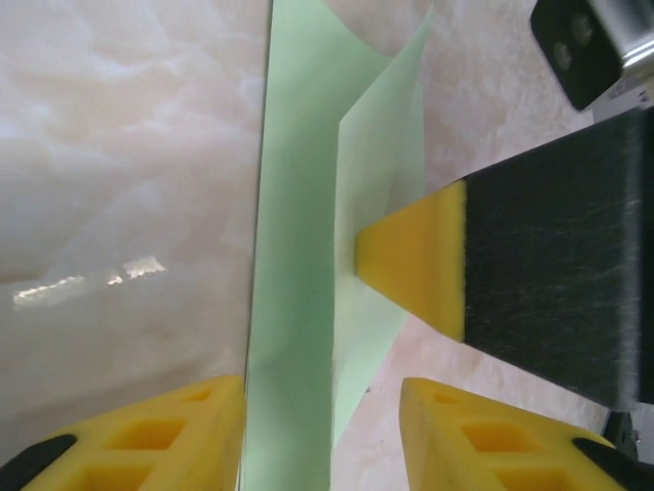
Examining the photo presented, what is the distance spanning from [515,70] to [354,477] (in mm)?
299

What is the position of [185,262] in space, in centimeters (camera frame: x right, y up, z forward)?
(-3.5, -0.3, 10.5)

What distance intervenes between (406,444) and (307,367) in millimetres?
47

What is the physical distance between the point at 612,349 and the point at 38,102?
0.122 meters

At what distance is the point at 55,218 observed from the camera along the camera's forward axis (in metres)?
0.085

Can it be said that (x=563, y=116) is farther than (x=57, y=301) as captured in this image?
Yes

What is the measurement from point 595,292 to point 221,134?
0.098 meters

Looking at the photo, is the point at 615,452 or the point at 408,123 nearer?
the point at 615,452

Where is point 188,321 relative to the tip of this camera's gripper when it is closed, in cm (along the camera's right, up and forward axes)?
(-3.5, 1.5, 1.0)

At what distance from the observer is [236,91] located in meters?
0.121

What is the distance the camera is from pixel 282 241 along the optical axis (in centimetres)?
12.8

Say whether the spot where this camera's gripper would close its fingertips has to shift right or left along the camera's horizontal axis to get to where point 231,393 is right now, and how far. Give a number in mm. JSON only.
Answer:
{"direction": "left", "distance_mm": 19}

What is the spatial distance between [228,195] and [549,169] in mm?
81

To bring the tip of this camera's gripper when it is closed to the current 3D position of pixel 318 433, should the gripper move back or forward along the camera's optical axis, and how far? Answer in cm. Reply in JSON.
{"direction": "forward", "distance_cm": 3.7}

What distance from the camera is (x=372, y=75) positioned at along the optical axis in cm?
17.0

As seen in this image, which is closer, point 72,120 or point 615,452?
point 615,452

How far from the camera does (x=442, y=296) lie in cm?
8.3

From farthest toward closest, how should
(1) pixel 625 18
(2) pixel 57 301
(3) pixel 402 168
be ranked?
(3) pixel 402 168, (1) pixel 625 18, (2) pixel 57 301

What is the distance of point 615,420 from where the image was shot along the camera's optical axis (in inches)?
14.25

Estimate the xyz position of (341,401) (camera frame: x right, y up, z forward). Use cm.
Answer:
(0.7, -5.3, 13.9)

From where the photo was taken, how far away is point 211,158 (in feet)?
0.371

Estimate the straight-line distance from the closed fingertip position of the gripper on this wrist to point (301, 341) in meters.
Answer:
0.037

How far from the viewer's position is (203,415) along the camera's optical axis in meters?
0.071

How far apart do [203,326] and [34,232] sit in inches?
1.75

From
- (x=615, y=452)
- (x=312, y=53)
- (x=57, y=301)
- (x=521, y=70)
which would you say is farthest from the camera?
(x=521, y=70)

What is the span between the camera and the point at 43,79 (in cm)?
8.6

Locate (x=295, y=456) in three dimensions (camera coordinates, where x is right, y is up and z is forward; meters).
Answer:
(-0.008, -0.064, 0.123)
